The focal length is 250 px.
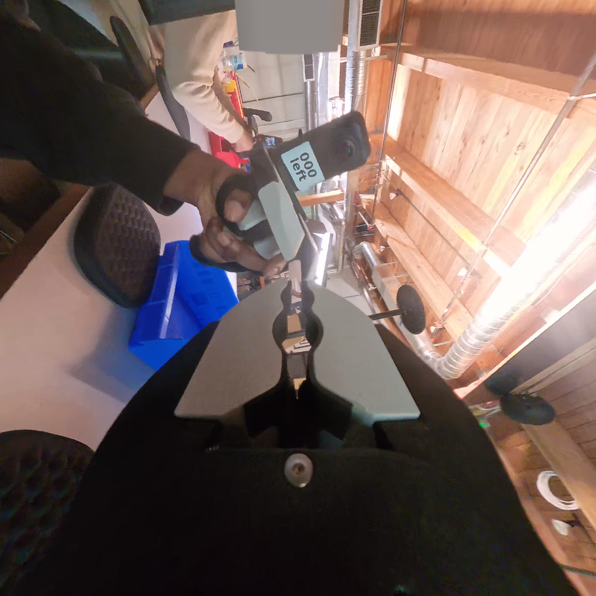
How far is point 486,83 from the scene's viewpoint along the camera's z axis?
223.7 cm

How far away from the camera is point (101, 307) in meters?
0.296

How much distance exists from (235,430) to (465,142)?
4.123 metres

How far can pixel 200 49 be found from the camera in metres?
0.701

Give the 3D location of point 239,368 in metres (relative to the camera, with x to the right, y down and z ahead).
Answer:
(-0.018, 0.022, 0.076)

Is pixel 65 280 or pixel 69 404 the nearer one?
pixel 69 404

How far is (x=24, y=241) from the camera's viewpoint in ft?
0.800

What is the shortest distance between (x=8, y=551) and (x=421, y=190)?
13.621 ft

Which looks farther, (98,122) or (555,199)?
(555,199)

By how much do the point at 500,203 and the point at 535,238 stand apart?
139.7 cm

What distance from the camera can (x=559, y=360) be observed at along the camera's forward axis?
6.425ft

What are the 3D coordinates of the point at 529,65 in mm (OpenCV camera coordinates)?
(2065, -2068, 2228)

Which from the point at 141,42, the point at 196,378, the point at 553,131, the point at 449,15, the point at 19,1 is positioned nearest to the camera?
the point at 196,378

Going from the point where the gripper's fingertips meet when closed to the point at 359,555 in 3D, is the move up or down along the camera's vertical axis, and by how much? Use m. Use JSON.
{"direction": "down", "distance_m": 0.049}

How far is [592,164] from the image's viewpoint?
132.9 centimetres

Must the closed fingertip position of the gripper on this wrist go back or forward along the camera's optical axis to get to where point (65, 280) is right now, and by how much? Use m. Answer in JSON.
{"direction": "forward", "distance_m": 0.110}

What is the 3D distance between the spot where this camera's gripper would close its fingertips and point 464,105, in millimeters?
4134

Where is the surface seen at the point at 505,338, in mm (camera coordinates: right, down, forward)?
(2474, 487, 2985)

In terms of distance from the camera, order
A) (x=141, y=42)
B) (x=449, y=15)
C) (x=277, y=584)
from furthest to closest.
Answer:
1. (x=449, y=15)
2. (x=141, y=42)
3. (x=277, y=584)

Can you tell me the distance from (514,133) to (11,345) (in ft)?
12.014

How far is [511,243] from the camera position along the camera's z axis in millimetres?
2582

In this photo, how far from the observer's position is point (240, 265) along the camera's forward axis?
23.6 centimetres

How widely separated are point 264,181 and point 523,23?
3716 mm

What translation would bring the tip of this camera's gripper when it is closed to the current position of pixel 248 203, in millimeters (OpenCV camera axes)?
(-34, -56, 26)

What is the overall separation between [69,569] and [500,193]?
12.139 feet

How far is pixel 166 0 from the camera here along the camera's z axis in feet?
1.141

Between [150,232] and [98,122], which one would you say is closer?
[98,122]
